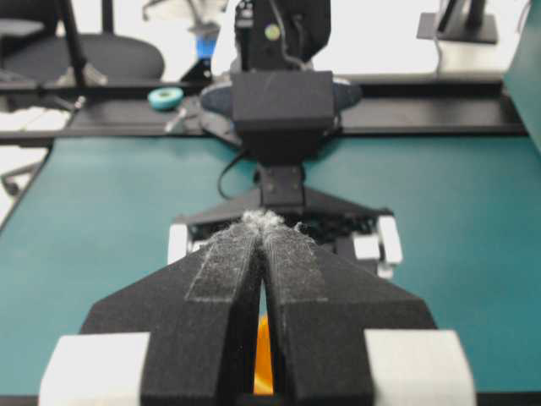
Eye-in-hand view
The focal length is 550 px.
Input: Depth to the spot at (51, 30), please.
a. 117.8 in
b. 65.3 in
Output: b
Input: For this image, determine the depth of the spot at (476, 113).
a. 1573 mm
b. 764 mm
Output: b
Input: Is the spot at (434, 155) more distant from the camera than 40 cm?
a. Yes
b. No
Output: a
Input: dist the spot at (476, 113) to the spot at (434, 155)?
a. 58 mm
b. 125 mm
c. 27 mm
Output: b
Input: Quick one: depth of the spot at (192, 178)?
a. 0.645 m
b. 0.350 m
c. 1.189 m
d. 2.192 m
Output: a
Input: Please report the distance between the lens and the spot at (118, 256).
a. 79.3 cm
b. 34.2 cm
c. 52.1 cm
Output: c
